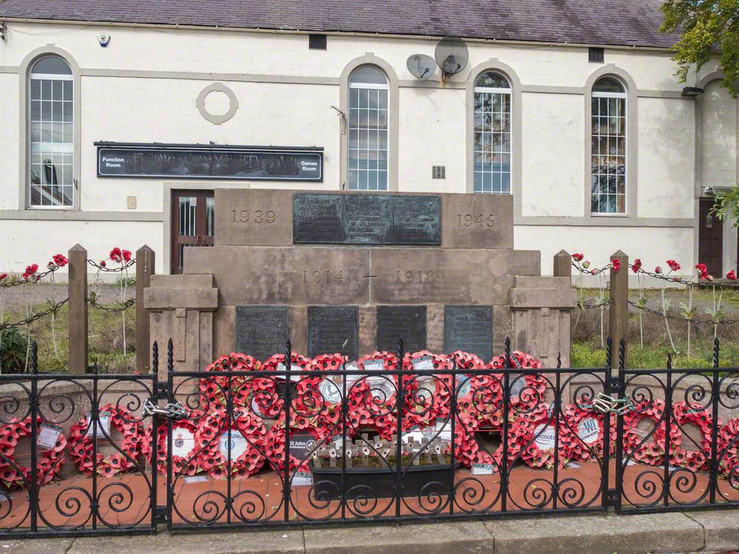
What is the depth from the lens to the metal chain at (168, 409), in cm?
363.3
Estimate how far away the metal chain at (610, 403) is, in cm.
393.6
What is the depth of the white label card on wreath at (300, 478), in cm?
477.3
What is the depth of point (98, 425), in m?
5.07
